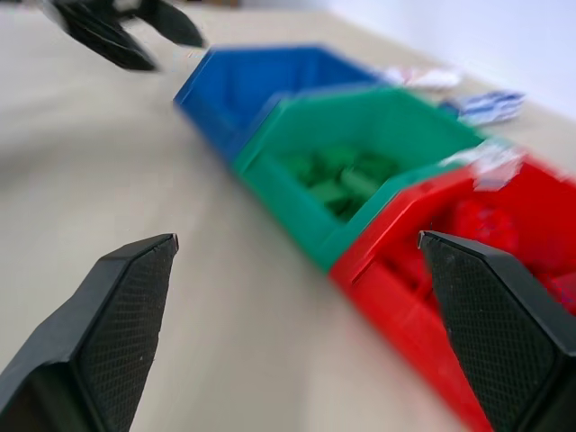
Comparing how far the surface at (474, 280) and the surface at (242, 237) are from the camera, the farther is the surface at (242, 237).
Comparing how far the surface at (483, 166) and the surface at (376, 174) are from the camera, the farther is the surface at (376, 174).
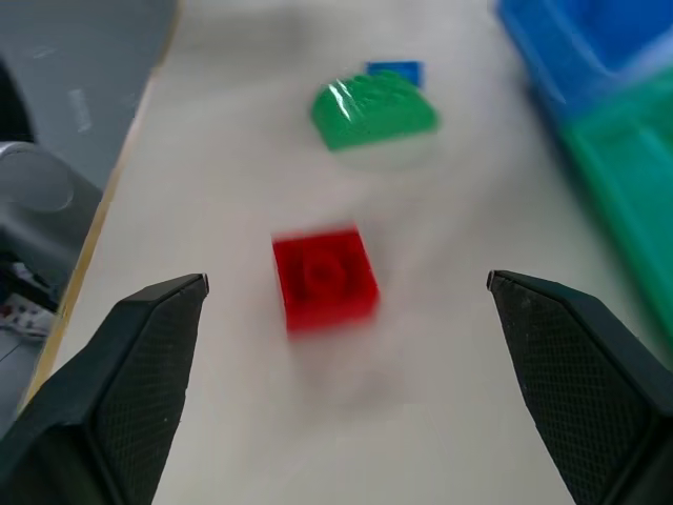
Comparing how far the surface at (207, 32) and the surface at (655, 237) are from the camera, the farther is the surface at (207, 32).
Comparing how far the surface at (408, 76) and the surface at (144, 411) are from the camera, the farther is the surface at (408, 76).
